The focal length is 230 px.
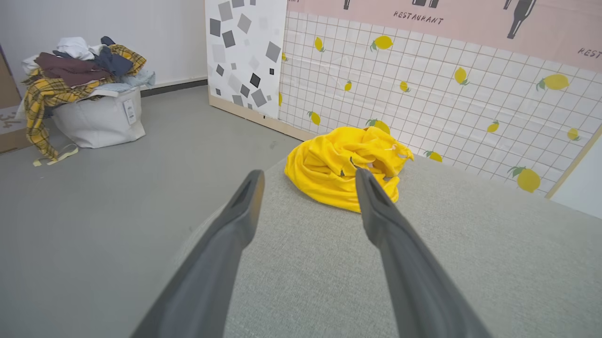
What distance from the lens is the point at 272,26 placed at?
1098mm

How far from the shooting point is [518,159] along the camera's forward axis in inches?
33.07

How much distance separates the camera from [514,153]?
84.0 cm

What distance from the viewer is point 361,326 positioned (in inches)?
8.83

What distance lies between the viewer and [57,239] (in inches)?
26.11

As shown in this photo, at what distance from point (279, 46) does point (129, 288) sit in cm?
110.7

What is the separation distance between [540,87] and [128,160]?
163.4cm

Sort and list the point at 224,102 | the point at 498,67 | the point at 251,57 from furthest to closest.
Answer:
the point at 224,102
the point at 251,57
the point at 498,67

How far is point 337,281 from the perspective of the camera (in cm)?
25.7

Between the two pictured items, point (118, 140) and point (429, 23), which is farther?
point (118, 140)

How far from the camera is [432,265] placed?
0.061 metres

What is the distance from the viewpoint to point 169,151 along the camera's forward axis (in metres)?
1.104

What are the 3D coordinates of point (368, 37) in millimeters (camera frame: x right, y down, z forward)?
(275, -500, 925)

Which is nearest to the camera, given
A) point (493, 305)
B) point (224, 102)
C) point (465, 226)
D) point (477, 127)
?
point (493, 305)

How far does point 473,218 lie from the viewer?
1.147 feet

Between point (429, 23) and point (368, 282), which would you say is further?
point (429, 23)

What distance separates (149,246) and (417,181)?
30.03 inches

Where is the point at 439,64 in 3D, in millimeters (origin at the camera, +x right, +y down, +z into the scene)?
(521, -358, 847)

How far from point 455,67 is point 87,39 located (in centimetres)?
177.9

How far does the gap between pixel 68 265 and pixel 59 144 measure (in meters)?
0.763

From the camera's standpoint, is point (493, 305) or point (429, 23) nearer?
point (493, 305)

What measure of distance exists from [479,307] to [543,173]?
0.926 metres

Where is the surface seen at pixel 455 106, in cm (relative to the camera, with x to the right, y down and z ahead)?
(59.9, -20.8, 87.7)
